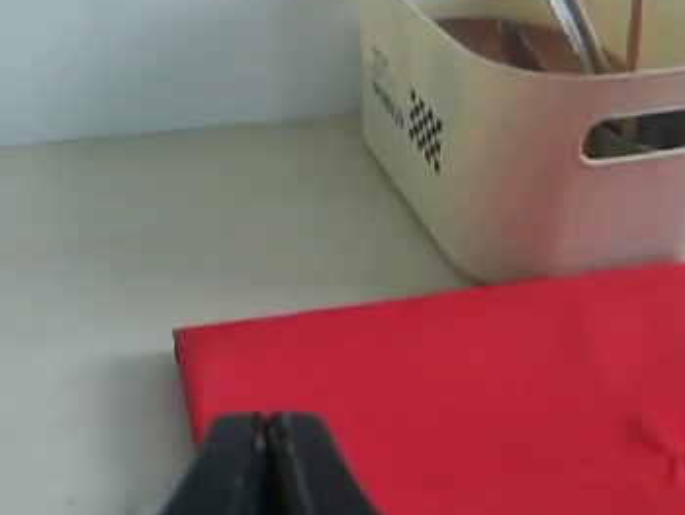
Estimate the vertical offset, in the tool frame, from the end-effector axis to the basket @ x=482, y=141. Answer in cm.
The up/down offset of the basket @ x=482, y=141 from the tool axis, in gripper coordinates, is 6 centimetres down.
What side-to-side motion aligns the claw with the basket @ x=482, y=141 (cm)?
Measured sideways from the fingers, the position of the basket @ x=482, y=141 is 11 centimetres to the right.
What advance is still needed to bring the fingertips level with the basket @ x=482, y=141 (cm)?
Ignoring sideways offset, the basket @ x=482, y=141 is ahead of the fingertips along the approach axis by 38 centimetres.
